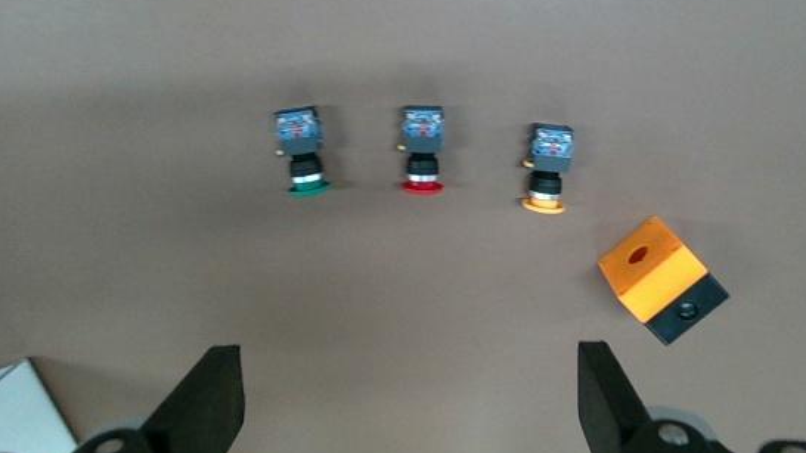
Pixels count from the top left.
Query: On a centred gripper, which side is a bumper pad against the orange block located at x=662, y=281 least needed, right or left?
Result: Left
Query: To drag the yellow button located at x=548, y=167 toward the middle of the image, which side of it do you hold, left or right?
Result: Left
